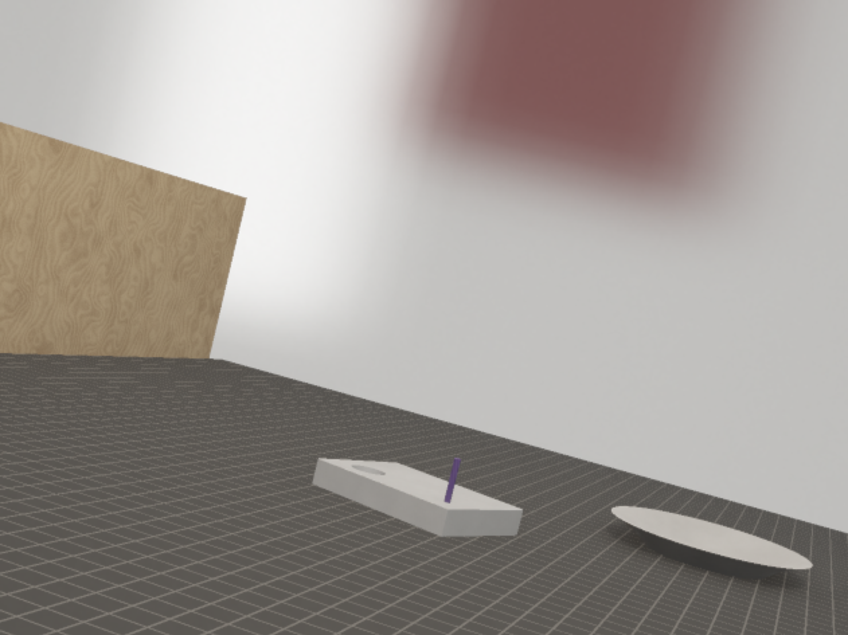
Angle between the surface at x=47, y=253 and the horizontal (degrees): 90°
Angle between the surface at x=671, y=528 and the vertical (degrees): 65°
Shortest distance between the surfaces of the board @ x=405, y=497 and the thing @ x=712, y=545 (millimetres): 105 millimetres
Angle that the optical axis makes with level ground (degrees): 2°
